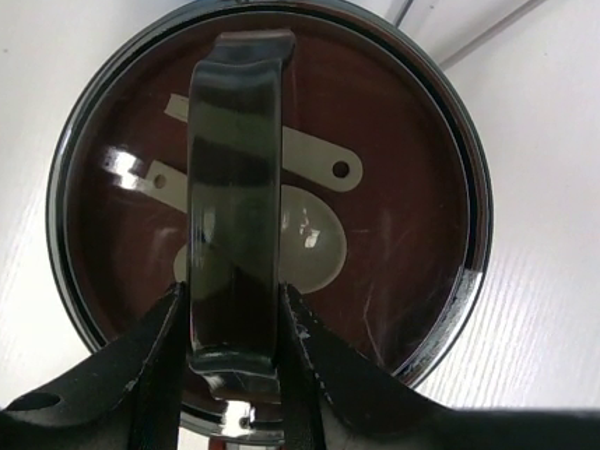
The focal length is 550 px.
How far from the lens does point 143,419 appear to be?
7.2 cm

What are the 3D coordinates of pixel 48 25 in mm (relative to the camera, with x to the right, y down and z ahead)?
(-172, -137, 356)

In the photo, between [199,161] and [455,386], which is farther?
[455,386]

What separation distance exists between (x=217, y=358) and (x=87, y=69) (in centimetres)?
29.1

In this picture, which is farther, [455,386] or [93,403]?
[455,386]

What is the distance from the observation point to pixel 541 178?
34.5 centimetres

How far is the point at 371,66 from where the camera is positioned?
0.170 m

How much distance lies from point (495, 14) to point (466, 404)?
0.240 metres

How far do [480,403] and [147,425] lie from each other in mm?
316

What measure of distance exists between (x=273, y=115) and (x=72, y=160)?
0.081 m

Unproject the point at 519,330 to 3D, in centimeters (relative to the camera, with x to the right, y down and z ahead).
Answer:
(13.2, 6.4, 34.7)

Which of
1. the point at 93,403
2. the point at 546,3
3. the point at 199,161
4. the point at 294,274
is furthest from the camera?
the point at 546,3

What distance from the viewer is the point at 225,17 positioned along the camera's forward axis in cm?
17.0

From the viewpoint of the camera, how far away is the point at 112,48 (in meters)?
0.354

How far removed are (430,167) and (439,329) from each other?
1.93 inches

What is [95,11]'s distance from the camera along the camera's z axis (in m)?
0.354

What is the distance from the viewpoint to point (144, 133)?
0.596 feet

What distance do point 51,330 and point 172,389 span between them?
30.5cm

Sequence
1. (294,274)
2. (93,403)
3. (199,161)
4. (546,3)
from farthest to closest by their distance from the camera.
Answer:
(546,3) > (294,274) > (199,161) > (93,403)

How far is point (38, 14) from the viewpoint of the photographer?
35.6 centimetres

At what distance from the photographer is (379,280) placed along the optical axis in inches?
6.78

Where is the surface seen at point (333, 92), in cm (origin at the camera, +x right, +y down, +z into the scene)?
(1.0, -4.1, 17.0)

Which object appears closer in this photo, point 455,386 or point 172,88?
point 172,88
